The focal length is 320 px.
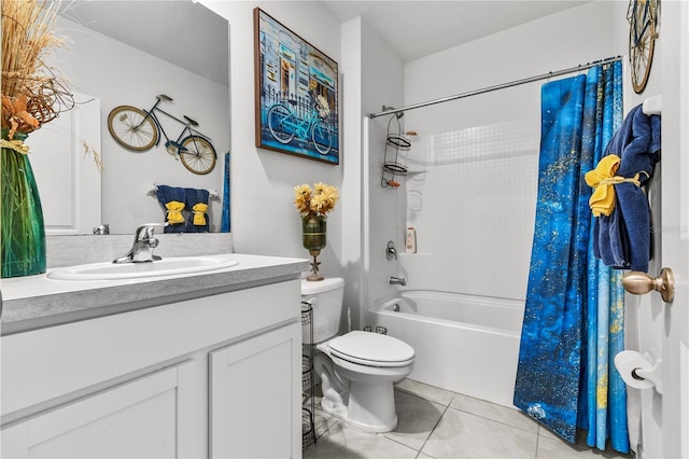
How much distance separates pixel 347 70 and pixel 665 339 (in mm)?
2310

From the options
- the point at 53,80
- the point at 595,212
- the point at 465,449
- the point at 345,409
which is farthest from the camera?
the point at 345,409

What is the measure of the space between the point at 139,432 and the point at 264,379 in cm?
36

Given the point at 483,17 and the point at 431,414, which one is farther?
the point at 483,17

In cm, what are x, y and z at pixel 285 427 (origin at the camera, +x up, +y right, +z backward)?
(-68, -20, -112)

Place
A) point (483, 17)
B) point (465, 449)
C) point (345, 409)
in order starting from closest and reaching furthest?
1. point (465, 449)
2. point (345, 409)
3. point (483, 17)

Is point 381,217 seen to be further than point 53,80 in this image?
Yes

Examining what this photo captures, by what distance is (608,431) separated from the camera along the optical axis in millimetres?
1514

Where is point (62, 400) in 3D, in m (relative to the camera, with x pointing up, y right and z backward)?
(-0.34, -0.57, -0.65)

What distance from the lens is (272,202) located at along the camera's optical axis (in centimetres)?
181

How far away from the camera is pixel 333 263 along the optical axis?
7.47 feet

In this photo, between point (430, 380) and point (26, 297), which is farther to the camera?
point (430, 380)

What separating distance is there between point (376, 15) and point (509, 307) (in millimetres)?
2357

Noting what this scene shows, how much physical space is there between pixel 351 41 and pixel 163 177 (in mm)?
1718

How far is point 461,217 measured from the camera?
273 cm

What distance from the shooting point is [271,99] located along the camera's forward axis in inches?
70.5

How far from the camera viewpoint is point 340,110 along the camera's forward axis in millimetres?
2354

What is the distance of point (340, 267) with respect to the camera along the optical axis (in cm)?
235

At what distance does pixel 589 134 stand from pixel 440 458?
1.72 m

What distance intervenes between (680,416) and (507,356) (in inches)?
60.1

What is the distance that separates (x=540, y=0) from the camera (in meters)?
2.20

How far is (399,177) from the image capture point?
285 centimetres

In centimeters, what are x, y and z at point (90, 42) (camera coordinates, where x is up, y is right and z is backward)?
(65, -88, -112)
